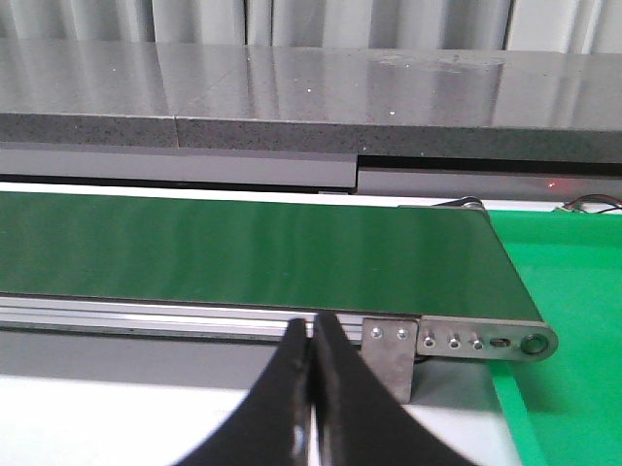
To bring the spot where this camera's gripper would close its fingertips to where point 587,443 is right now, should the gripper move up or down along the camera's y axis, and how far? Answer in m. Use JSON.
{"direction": "down", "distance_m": 0.099}

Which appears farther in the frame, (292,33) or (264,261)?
(292,33)

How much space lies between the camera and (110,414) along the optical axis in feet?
1.015

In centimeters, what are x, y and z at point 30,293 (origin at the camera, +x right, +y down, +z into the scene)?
(-18.3, 4.6, 31.0)

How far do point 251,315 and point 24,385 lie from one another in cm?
17.0

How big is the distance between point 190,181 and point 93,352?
0.302 metres

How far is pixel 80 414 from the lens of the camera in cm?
30.9

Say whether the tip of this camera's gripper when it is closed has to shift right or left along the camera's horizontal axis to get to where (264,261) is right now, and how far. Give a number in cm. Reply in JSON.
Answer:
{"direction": "left", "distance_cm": 3.7}

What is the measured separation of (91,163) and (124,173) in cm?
4.4

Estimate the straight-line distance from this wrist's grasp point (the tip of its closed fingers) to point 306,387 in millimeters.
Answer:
34

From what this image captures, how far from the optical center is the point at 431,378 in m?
0.337

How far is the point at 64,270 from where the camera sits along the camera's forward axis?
0.333 meters

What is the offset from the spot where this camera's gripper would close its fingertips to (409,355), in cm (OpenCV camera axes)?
(5.8, 5.1, 17.8)

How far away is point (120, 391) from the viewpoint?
326 millimetres

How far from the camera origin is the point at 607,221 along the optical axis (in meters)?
0.474

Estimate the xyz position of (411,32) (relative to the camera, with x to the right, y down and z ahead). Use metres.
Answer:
(0.210, -0.414, 1.039)

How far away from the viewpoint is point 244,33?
42.23 inches

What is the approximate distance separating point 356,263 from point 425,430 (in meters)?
0.271

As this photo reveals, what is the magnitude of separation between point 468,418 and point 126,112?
503 millimetres

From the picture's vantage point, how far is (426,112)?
1.968 ft

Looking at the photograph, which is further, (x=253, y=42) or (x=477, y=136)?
(x=253, y=42)

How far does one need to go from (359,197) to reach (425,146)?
10.1 cm

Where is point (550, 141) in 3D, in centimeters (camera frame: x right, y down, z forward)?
(26.6, -9.2, 54.1)

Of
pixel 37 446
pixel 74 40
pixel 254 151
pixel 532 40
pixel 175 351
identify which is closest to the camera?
pixel 37 446

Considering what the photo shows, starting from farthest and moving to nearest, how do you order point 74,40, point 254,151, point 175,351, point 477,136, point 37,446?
point 74,40 → point 254,151 → point 477,136 → point 175,351 → point 37,446

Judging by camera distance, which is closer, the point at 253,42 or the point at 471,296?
the point at 471,296

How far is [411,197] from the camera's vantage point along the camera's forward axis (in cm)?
59.6
